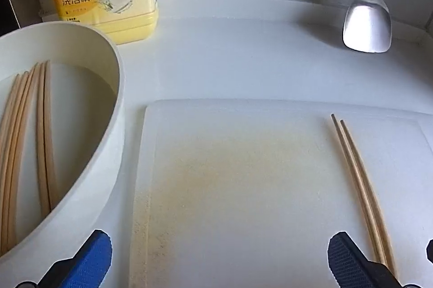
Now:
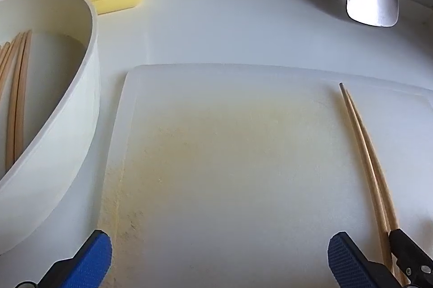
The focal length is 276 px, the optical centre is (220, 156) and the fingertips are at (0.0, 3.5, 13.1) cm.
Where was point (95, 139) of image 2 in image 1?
[121, 169]
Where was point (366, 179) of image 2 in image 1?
[360, 202]
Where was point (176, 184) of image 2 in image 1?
[197, 209]
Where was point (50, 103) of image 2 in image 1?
[77, 135]
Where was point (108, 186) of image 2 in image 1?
[138, 212]
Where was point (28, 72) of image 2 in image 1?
[51, 102]
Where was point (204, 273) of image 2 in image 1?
[223, 283]
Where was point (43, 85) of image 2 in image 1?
[67, 115]
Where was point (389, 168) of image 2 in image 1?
[381, 191]
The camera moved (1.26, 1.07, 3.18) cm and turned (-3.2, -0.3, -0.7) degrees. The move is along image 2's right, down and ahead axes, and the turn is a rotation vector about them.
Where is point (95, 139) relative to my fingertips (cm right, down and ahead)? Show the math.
Same point in image 1: (121, 169)
Lens distortion: too large to triangulate
Estimated depth: about 20.8 cm
Right of the camera: about -10.2 cm
Down from the camera: about -1.4 cm
Offset = (right, down, depth) - fingertips = (-10.2, -1.4, 20.8) - (0.0, 3.5, 13.1) = (-10.2, -4.9, 7.7) cm
Between the fingers? no
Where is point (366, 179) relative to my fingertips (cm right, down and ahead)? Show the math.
Same point in image 1: (360, 202)
Lens distortion: too large to triangulate
Estimated depth: about 19.5 cm
Right of the camera: about 11.5 cm
Down from the camera: about 1.8 cm
Offset = (right, down, depth) - fingertips = (11.5, 1.8, 19.5) - (0.0, 3.5, 13.1) = (11.5, -1.7, 6.4) cm
Between the fingers? no
